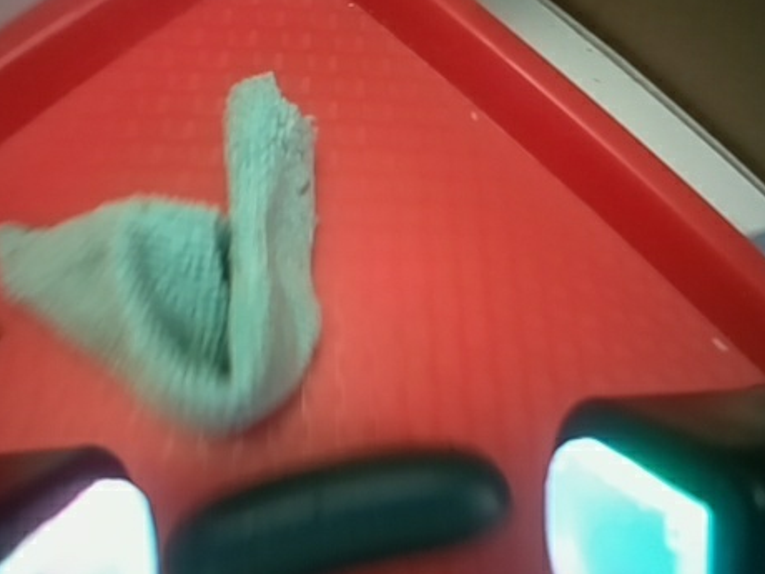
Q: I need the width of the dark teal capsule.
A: 0.021 metres.
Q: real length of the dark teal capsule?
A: 0.071 metres.
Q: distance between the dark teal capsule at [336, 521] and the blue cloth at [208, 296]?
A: 0.052 metres.
